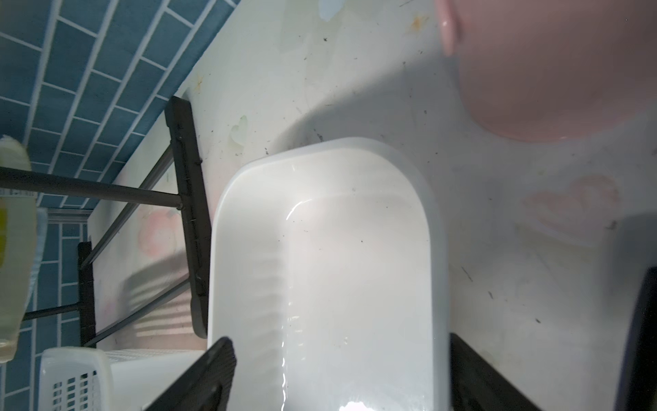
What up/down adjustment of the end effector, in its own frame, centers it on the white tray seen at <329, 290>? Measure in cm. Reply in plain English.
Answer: It's 4.5 centimetres down.
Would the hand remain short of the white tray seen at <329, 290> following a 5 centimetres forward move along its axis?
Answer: Yep
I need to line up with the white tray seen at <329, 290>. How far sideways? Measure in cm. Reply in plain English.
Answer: 0.3 centimetres left, more or less.
